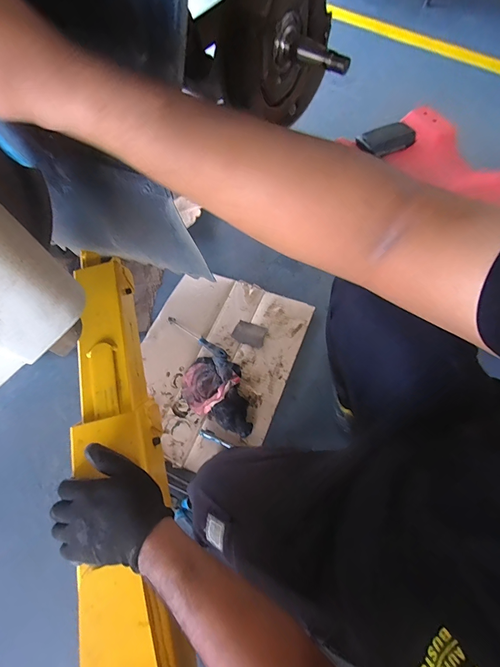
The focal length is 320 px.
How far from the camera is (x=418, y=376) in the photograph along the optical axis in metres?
0.444

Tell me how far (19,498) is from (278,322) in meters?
0.834

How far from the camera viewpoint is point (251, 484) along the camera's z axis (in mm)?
558

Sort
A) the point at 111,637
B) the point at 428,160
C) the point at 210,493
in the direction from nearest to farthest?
the point at 111,637 → the point at 210,493 → the point at 428,160

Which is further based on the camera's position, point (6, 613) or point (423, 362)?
point (6, 613)

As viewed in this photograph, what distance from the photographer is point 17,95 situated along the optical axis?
166 millimetres

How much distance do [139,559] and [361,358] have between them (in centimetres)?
40.3

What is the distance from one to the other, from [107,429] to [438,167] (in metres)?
1.364

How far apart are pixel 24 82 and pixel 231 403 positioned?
763 millimetres

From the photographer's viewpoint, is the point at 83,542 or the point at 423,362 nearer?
the point at 83,542

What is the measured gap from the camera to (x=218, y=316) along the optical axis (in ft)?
3.323

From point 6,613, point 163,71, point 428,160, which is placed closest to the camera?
point 163,71

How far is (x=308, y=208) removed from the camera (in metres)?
0.230

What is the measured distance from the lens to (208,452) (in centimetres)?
83.9

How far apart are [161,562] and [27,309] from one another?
0.290 m

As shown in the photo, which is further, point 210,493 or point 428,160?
point 428,160

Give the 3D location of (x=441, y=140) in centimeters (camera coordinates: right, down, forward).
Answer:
(69.6, -70.1, 117.7)

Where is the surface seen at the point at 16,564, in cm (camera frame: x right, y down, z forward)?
(-54.9, 54.4, 76.3)

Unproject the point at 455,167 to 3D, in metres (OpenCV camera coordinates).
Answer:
(0.730, -0.590, 1.152)

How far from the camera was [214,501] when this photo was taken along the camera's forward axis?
1.848 feet

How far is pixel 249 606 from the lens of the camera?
0.338m

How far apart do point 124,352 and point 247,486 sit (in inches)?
12.13

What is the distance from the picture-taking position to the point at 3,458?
879 mm
